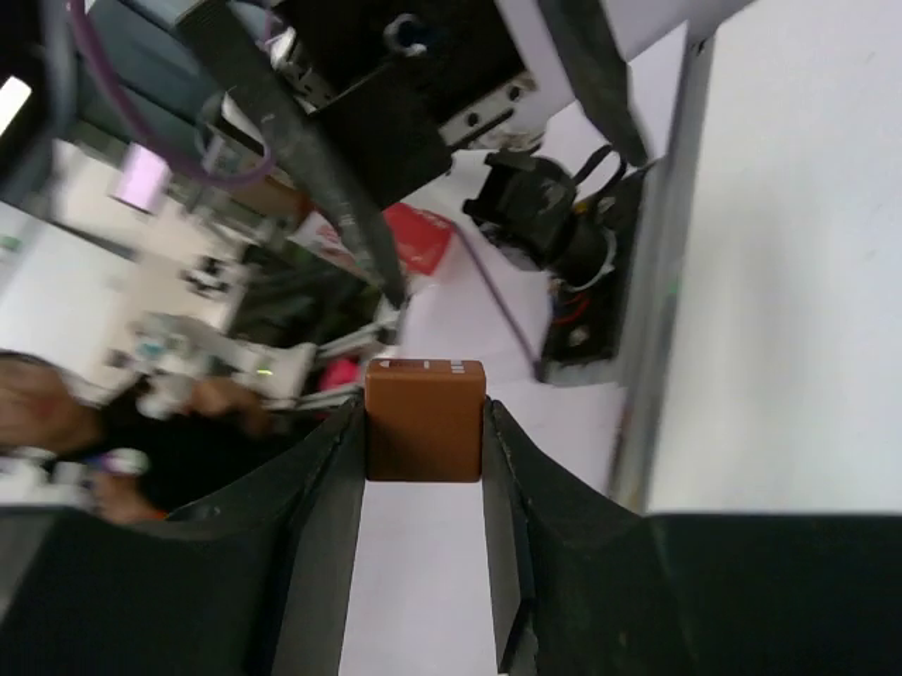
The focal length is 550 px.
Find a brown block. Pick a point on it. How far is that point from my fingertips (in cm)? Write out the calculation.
Where the fingertips would meet: at (427, 408), depth: about 14.9 cm
Brown block: at (424, 402), depth: about 13.5 cm
Forward = object depth - fingertip depth = 13.5 - 14.9 = -1.4 cm
Right of the fingertips: about 0.0 cm
Down from the fingertips: about -0.3 cm
Total distance = sqrt(forward^2 + right^2 + down^2) = sqrt((-1.4)^2 + 0.0^2 + (-0.3)^2) = 1.4 cm
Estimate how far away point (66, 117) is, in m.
3.604
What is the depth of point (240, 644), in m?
0.061
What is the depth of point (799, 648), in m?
0.029
